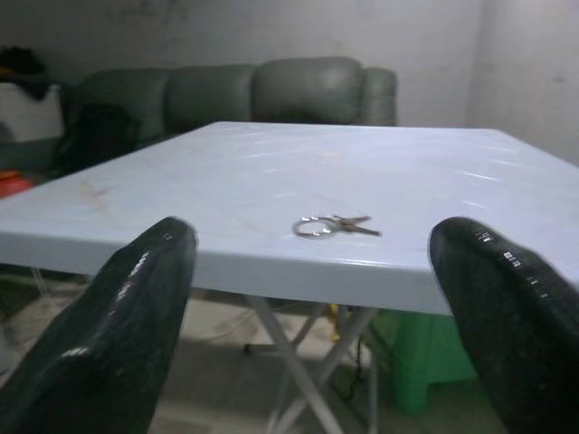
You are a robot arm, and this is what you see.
**From the camera, how far is point (233, 148)? Roughly is fine. Answer in a sentence.**
It's roughly 74cm from the lens.

**From the camera, how far is point (241, 137)? Roughly is fine. Answer in a sentence.**
It's roughly 84cm from the lens.

**From the camera, how far is point (411, 201)? Roughly is fine. Answer in a sentence.**
It's roughly 43cm from the lens.

**From the camera, how far is point (448, 235)? Roughly is fine. Answer in a sentence.**
It's roughly 9cm from the lens.

**From the camera, how far is point (166, 240)? Roughly is fine. Answer in a sentence.**
It's roughly 8cm from the lens.

**From the camera, how far is point (377, 207)? Roughly is fine. Answer in a sentence.**
It's roughly 41cm from the lens.

